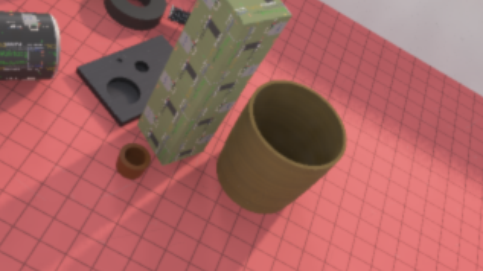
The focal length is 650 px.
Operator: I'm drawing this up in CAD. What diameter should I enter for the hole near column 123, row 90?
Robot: 3.7cm
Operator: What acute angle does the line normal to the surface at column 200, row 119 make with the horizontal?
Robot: 0 deg
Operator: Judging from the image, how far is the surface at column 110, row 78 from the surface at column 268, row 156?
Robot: 20.2cm
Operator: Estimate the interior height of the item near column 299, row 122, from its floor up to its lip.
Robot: 9.9cm
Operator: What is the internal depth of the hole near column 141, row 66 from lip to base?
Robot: 0.8cm
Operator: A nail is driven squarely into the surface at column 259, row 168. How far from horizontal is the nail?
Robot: 2 deg
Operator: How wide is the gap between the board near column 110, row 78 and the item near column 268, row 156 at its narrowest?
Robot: 7.3cm
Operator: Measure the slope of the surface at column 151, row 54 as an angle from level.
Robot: 1 deg
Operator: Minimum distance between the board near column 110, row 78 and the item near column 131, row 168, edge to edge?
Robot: 3.3cm
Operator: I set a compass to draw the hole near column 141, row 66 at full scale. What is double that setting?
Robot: 1.7cm
